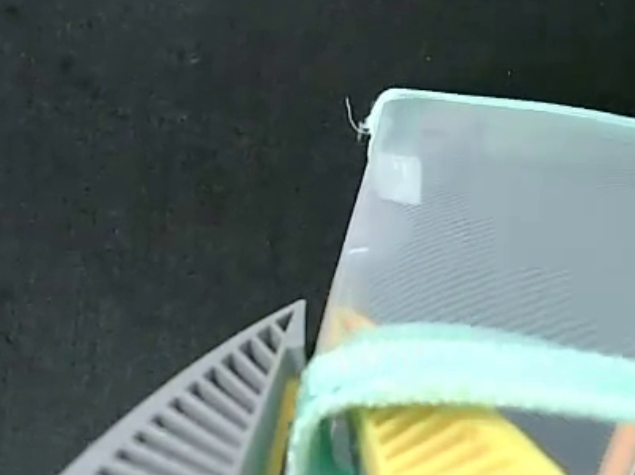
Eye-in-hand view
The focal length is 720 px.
* **real distance the point at (353, 65) to the point at (171, 274) (meters):** 0.109
* **the teal-rimmed pouch located at (543, 241) camera depth (meters):** 0.258
* **viewer distance to the point at (300, 181) (meters):** 0.282
* **proximity winner the point at (304, 282) vs the point at (200, 377):** point at (200, 377)
* **straight-line distance the point at (200, 377) to the point at (300, 181) (meters):** 0.175
